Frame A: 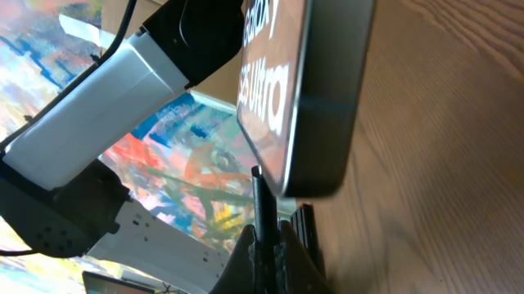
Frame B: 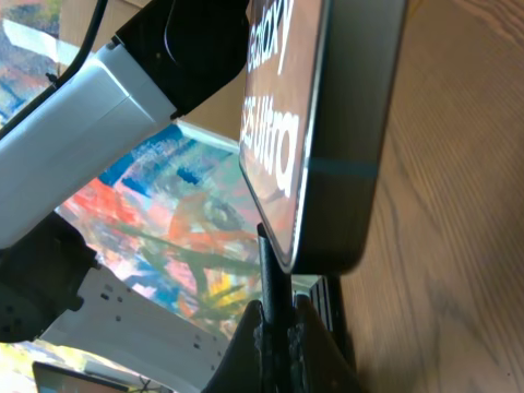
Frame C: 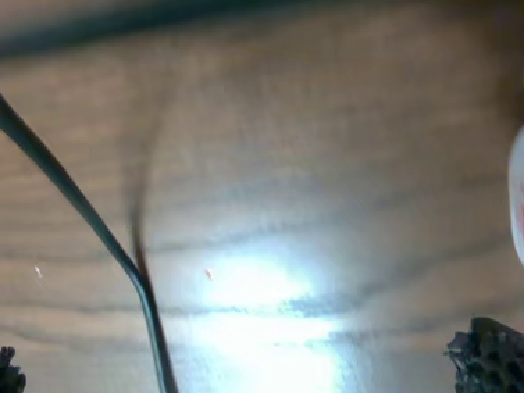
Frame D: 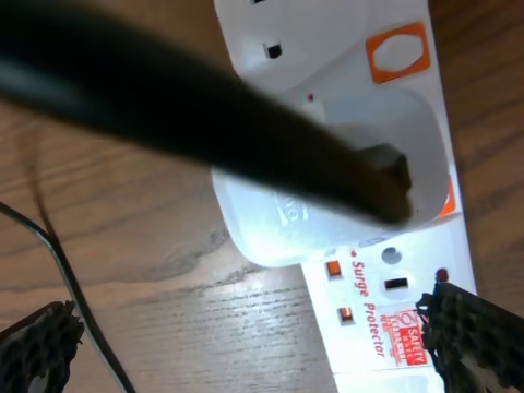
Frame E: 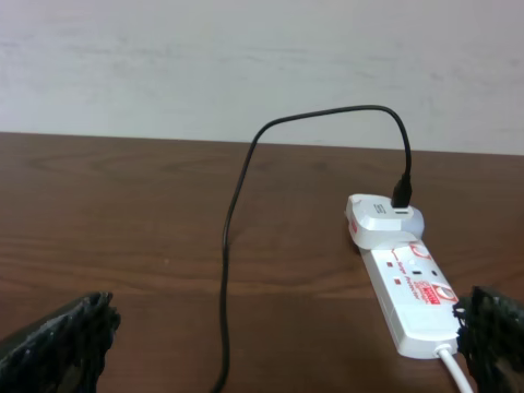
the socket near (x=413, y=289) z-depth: 29.3 cm.
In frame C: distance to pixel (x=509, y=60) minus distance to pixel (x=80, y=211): -4.4 cm.
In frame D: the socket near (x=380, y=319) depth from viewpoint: 14.7 cm.
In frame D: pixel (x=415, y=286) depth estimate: 14.1 cm.
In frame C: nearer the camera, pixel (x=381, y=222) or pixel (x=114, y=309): Pixel (x=381, y=222).
